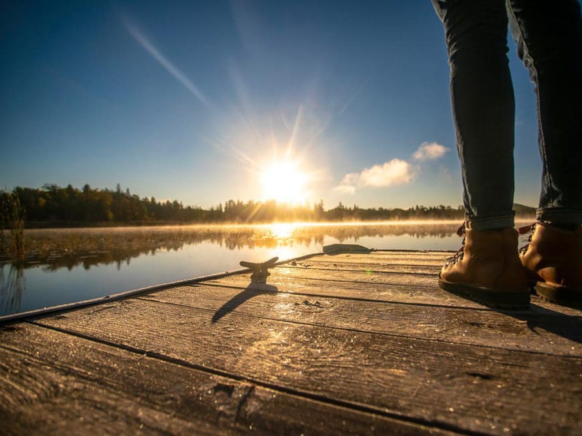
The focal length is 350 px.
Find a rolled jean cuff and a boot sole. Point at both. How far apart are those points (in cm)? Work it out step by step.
Rolled jean cuff: pixel (565, 215), depth ≈ 83.0 cm
Boot sole: pixel (488, 295), depth ≈ 80.6 cm
Offset in the image plane ≈ 26.5 cm
Depth offset = 83.0 - 80.6 = 2.4 cm
Distance = √(offset in the image plane² + depth offset²) = √(26.5² + 2.4²) = 26.6 cm
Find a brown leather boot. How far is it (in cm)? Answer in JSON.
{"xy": [487, 270], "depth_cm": 82.8}
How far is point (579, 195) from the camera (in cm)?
82.8
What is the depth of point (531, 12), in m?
0.86
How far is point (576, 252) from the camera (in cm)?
80.2
